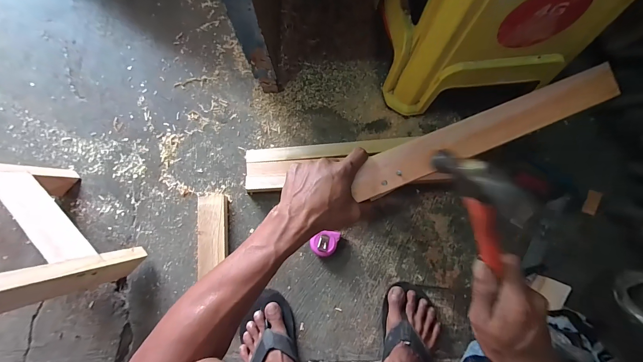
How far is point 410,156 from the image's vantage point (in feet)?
1.316

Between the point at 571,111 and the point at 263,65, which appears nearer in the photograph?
the point at 571,111

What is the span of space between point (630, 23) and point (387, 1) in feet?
1.591

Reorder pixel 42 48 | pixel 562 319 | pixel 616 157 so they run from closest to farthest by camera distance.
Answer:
pixel 562 319
pixel 616 157
pixel 42 48

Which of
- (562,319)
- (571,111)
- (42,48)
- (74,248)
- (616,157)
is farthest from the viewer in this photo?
(42,48)

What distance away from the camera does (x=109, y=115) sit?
0.699 meters

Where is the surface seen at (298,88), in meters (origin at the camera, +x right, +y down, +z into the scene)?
(-0.057, -0.227, 0.714)

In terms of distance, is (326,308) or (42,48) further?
(42,48)

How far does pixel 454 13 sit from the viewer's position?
0.438 m

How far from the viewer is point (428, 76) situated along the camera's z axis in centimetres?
56.7

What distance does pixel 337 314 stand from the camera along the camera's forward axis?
618mm

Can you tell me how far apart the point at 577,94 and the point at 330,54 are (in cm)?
50.4

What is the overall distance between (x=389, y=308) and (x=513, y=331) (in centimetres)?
33.0

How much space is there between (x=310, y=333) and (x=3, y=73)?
3.236 feet

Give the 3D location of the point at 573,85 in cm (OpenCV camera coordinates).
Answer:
(36.2, -13.7, 41.7)

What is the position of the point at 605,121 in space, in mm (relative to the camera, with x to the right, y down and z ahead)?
(612, -128, 625)

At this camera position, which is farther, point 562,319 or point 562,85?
point 562,319

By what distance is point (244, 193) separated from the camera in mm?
667

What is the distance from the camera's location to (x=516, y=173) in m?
0.631

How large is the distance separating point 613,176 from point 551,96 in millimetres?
398

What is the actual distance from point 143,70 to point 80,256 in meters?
0.466

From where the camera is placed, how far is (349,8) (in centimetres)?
74.0

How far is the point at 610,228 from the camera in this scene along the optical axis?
600 mm
